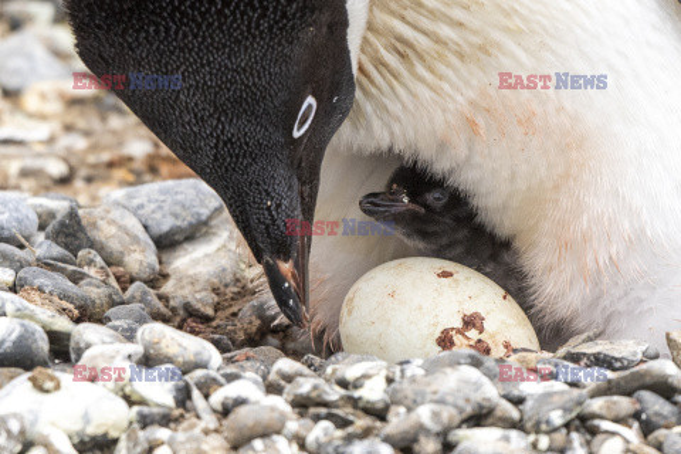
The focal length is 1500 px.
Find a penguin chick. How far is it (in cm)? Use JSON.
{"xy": [444, 226], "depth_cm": 52.7}
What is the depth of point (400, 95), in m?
0.488
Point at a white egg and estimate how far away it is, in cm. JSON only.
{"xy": [430, 312], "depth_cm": 48.8}
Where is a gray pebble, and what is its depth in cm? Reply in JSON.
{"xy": [170, 207], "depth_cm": 64.3}
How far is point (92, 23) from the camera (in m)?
0.444
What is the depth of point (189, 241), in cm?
64.9
